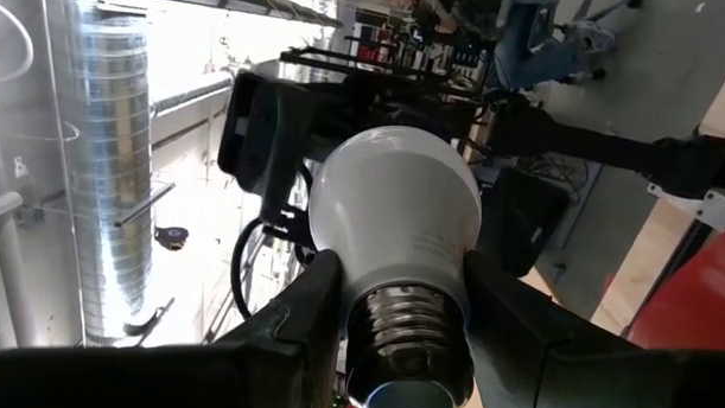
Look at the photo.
I need to know which of the point at [27, 236] and the lightbulb @ [394, 220] is farther from the camera.
Answer: point at [27, 236]
Estimate how far from the lens the point at [377, 147] is. Measure in feet.
Answer: 0.4
Is the point at [567, 58] more in the foreground than the point at [704, 204]? (yes/no)
Answer: no
Can you measure the lightbulb @ [394, 220] to the point at [40, 140] (feet)?
Answer: 9.1
Work out how far the point at [35, 8] is from the camera's viewpoint. Measure in feet.
Answer: 6.3
